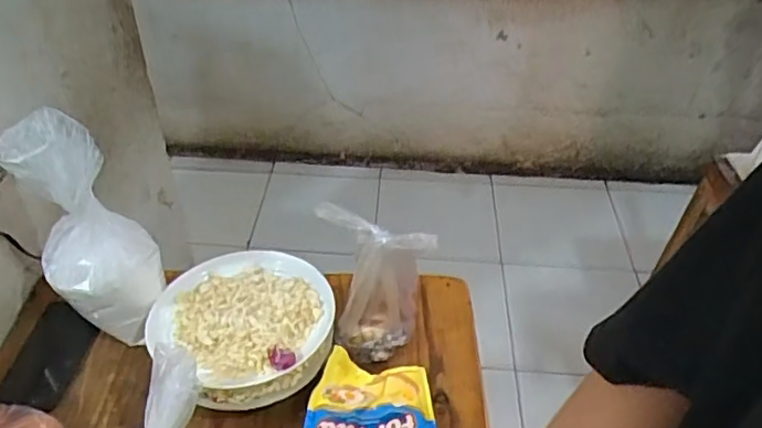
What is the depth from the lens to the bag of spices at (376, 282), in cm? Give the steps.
Edges: (361, 217), (362, 362)
Real size parallel to the image plane ≈ 16.2 cm
Apparent size = √((362 - 361)² + (362 - 217)²) = 145 px
Focal length ≈ 630 px
Distance from the camera = focal length × real size / apparent size = 630 × 16.2 / 145 = 70.4 cm
